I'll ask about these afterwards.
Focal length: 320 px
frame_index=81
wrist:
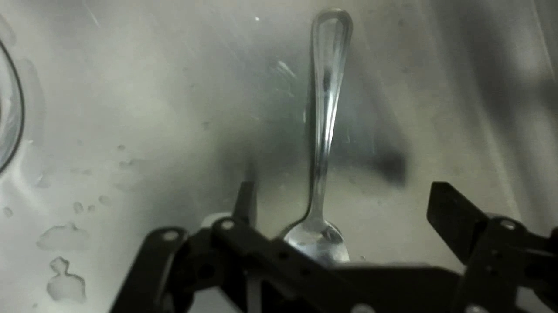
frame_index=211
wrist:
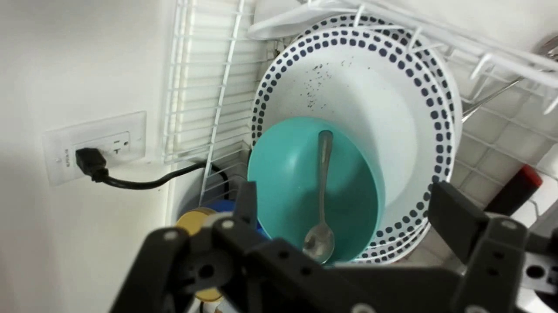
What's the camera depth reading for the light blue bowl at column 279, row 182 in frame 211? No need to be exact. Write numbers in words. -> Forty-three centimetres.
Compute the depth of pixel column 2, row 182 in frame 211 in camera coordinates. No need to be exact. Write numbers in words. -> Thirty-four centimetres.
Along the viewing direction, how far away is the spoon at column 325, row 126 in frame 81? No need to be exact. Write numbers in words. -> Seventeen centimetres.
